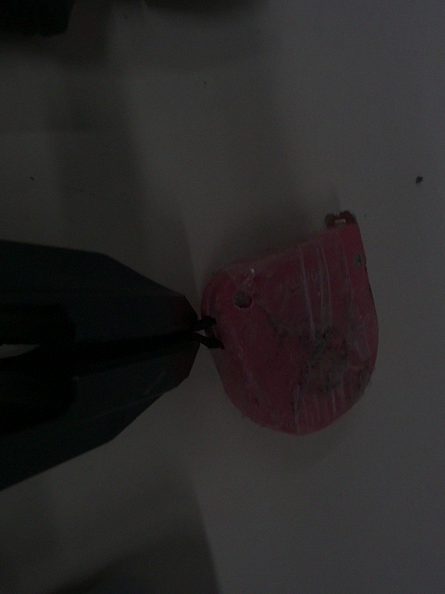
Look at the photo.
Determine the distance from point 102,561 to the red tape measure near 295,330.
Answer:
Approx. 7.4 cm
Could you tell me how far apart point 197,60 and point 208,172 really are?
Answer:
Approx. 3.1 cm
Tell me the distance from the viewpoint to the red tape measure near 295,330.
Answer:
Approx. 10.0 cm
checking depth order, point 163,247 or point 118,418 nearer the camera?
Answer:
Point 118,418
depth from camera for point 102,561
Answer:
Approx. 8.6 cm
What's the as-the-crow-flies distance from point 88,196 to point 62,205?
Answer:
Approx. 0.6 cm
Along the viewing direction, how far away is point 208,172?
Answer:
Approx. 10.3 cm
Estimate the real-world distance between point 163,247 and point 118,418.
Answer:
Approx. 4.7 cm
